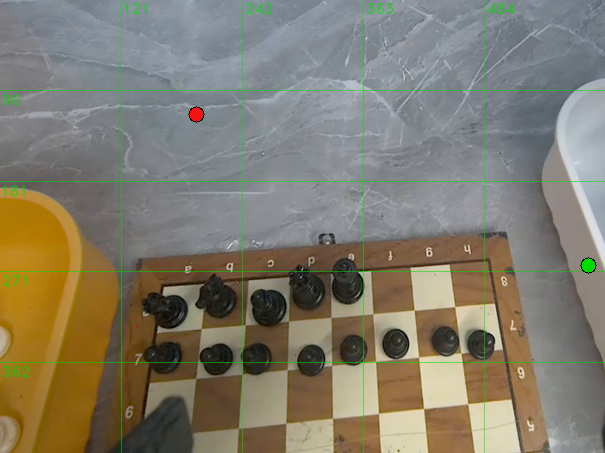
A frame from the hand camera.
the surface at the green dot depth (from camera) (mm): 225
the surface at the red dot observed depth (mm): 356
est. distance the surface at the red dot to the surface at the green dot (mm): 299
